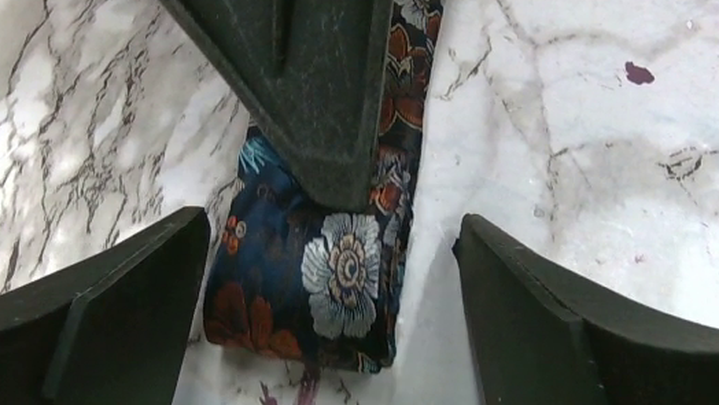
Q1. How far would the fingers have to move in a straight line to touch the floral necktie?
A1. It measures 0.03 m.

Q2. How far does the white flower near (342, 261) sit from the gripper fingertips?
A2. About 0.03 m straight-line.

